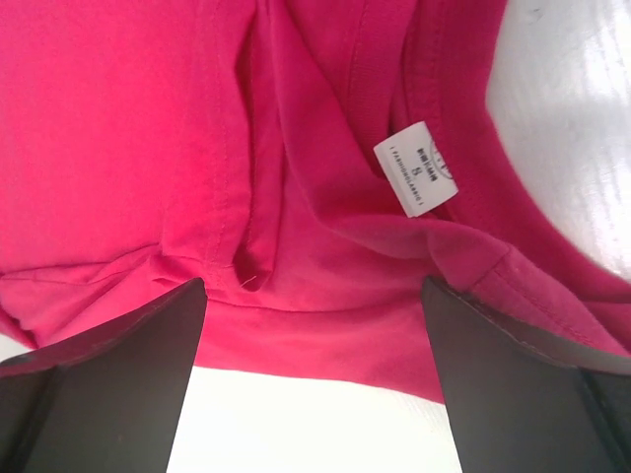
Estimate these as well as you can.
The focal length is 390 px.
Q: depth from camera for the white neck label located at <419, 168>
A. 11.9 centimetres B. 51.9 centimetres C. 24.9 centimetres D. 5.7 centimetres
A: A.
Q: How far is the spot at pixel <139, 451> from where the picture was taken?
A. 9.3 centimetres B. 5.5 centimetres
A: A.
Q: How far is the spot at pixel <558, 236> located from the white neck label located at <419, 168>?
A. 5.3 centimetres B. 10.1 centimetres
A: A.
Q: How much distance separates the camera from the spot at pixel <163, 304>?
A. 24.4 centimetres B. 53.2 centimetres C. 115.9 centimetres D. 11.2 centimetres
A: D.
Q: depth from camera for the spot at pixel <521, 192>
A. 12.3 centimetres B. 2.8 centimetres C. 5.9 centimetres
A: A.
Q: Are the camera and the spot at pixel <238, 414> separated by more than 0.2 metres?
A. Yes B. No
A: A.
